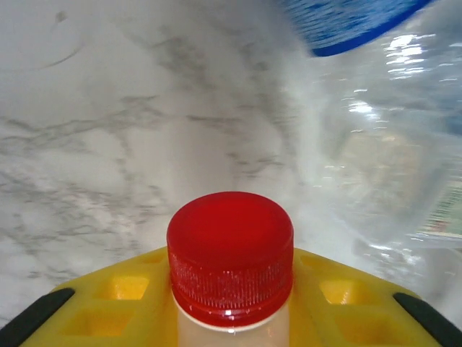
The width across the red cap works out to 3.0 centimetres.
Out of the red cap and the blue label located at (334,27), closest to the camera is the red cap.
